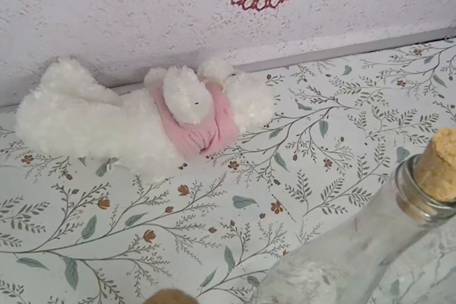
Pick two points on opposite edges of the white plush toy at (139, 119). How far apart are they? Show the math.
Real size ≈ 28.9 cm
Opposite edges: (16, 119), (269, 120)
Size in pixels = √((269 − 16)² + (120 − 119)²) = 253 px
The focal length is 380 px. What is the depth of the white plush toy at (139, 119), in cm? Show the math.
Depth = focal length × real size ÷ size in pixels = 380 × 28.9 ÷ 253 = 43.4 cm
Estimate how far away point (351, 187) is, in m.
0.518
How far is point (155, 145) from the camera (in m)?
0.441
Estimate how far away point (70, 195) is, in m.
0.490
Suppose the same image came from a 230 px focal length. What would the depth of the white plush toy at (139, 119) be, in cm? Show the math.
Depth = focal length × real size ÷ size in pixels = 230 × 28.9 ÷ 253 = 26.3 cm
